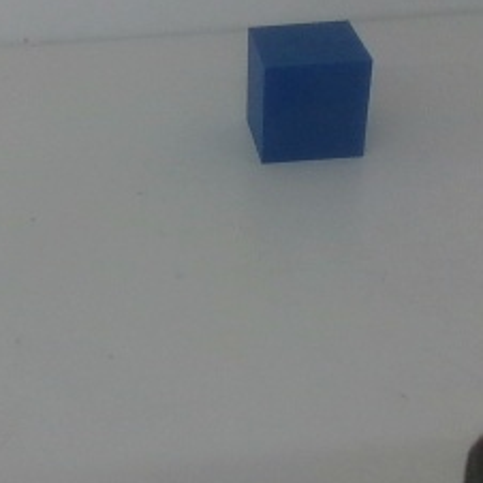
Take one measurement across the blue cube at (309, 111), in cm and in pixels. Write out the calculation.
True size ≈ 6.4 cm
Edges: (309, 24), (309, 159)
Size in pixels = 159 − 24 = 135 px
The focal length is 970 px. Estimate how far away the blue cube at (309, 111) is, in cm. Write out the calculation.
Distance = focal length × true size ÷ size in pixels = 970 × 6.4 ÷ 135 = 46.0 cm
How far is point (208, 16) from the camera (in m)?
0.608
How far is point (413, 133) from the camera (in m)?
0.492
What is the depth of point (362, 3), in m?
0.610
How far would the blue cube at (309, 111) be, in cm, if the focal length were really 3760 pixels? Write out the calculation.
Distance = focal length × true size ÷ size in pixels = 3760 × 6.4 ÷ 135 = 178.3 cm
